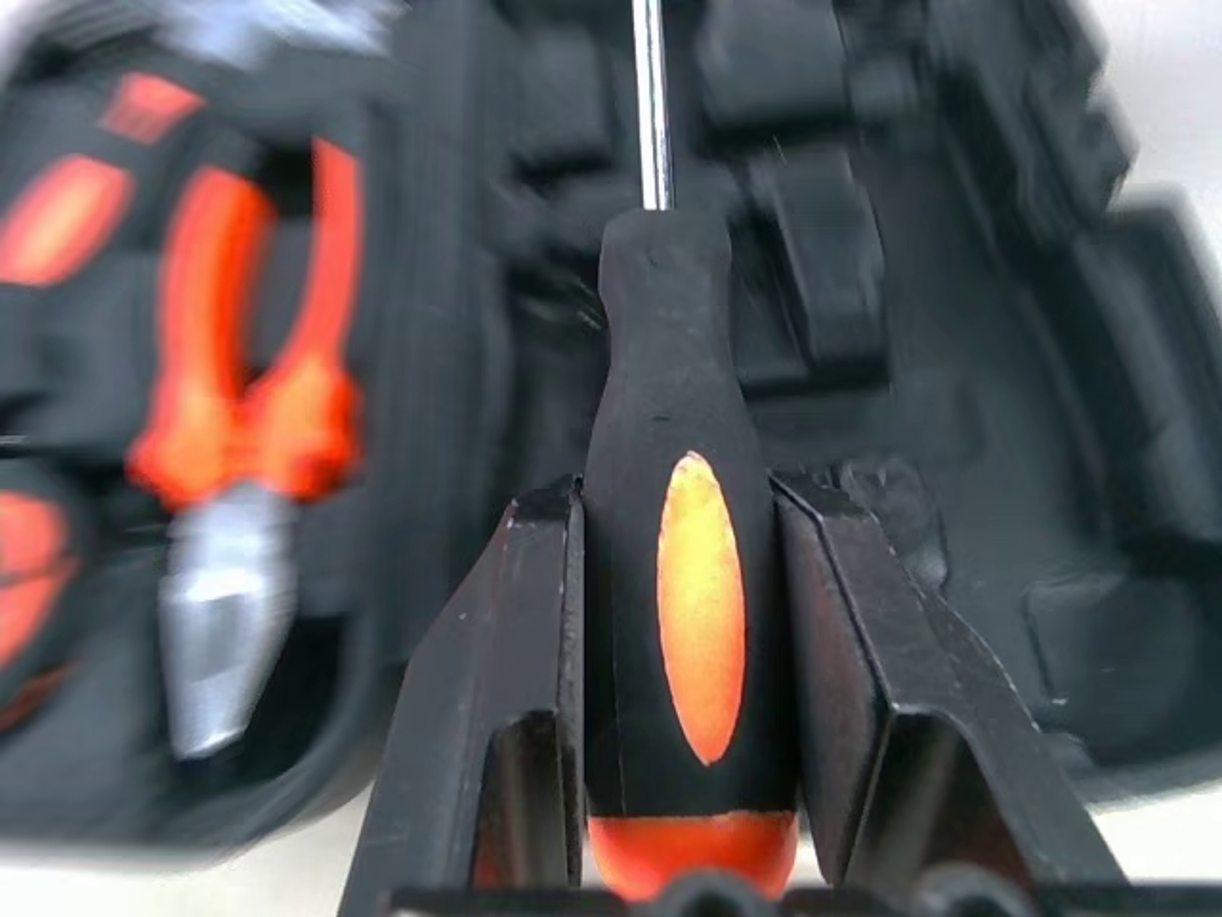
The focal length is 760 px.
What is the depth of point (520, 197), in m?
0.17
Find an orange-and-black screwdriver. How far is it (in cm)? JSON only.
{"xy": [690, 572], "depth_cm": 7.5}
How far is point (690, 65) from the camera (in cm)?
18.7
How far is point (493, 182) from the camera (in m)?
0.18
